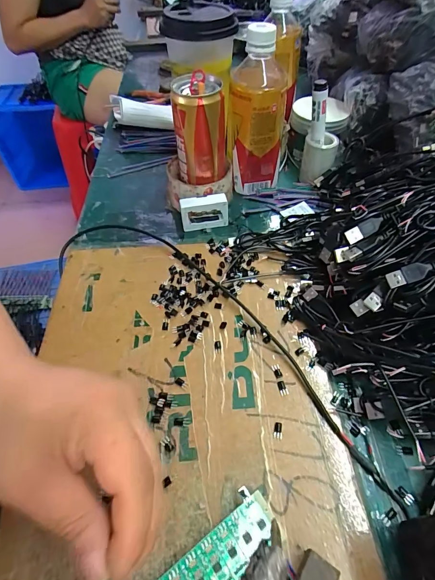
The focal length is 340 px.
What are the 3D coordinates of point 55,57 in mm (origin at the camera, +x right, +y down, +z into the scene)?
(-525, -758, 1081)

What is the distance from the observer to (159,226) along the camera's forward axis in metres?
0.443

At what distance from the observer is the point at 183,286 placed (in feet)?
1.188

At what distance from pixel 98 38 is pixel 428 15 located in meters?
1.061

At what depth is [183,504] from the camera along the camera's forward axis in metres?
0.247

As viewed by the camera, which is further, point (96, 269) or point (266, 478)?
point (96, 269)

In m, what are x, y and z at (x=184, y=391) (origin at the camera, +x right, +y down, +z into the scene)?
(-0.028, 0.086, 0.295)

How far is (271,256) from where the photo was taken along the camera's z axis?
38.5 cm

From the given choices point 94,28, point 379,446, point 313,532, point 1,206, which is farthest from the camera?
point 1,206

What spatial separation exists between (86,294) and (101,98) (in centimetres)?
96.7

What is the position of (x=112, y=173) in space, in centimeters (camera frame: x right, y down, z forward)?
(-15.4, -17.1, 49.6)

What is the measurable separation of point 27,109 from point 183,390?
64.72 inches

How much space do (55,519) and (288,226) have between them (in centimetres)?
34.4

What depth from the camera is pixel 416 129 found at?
407 mm

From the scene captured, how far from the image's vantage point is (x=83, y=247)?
1.350 feet

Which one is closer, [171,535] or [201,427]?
[171,535]

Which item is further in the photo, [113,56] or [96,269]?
[113,56]

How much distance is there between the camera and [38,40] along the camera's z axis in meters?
1.112

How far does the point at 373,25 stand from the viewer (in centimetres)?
43.3

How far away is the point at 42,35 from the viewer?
3.559ft

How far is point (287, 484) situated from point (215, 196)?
0.977 ft

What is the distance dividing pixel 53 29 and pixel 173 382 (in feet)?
4.115

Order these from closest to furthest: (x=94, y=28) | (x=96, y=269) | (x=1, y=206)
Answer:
(x=96, y=269) → (x=94, y=28) → (x=1, y=206)
